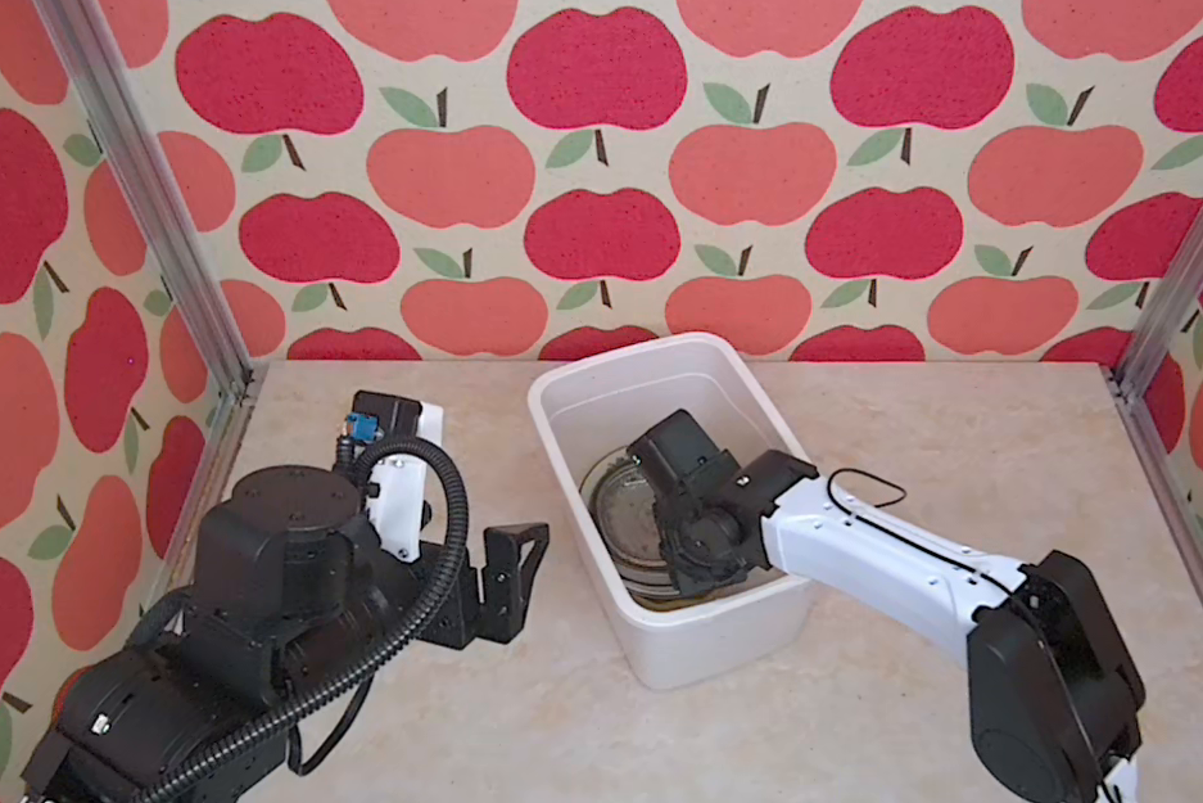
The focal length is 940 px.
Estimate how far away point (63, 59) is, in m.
0.910
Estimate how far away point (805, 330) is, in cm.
124.0
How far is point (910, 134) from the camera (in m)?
1.035
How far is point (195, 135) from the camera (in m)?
1.016
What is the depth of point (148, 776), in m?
0.389
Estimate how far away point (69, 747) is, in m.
0.401
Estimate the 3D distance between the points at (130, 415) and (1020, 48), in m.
1.021
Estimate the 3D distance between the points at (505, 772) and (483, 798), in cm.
3.2
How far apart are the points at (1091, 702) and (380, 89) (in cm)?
86.8
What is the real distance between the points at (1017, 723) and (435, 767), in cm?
57.7
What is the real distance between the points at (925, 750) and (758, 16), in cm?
74.5
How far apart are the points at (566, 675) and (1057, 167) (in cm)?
77.4
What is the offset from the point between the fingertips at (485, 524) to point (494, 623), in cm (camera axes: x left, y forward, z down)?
-1.8, -8.2, 5.3
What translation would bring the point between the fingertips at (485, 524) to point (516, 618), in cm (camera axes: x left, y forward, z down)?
-3.1, -8.5, 4.9
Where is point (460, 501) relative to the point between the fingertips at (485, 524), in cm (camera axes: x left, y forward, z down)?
-1.9, -19.4, -2.4
